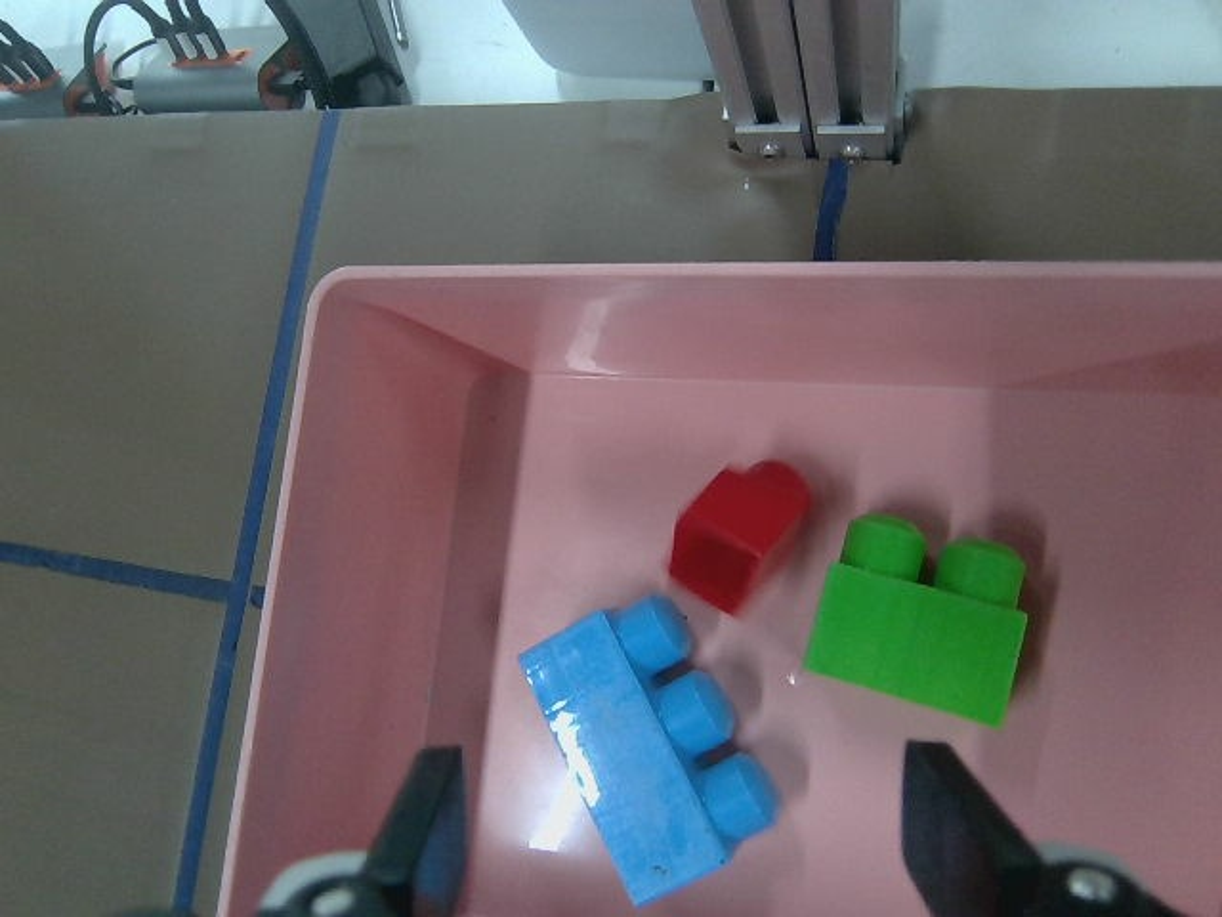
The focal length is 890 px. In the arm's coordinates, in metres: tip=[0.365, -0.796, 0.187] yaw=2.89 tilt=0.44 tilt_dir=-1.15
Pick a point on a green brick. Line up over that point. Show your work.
Green brick: pixel (940, 644)
Where the gripper would land: (789, 719)
Error right in the image ≈ 0.053 m
Error up in the image ≈ 0.025 m
Image right, in the arm's axes = (cos(yaw), sin(yaw)) = (cos(2.89), sin(2.89)) = (-0.969, 0.249)
Image up, in the arm's axes = (-sin(yaw), cos(yaw)) = (-0.249, -0.969)
Move = error right × image right + error up × image up = 0.053 × (-0.969, 0.249) + 0.025 × (-0.249, -0.969) = (-0.058, -0.011) m
New position = tip + move = (0.365, -0.796) + (-0.058, -0.011) = (0.307, -0.807) m
Distance to move = √((-0.058)² + (-0.011)²) = 0.059 m
Already lined up (within 0.02 m)? 0.059 ≥ 0.02, so no
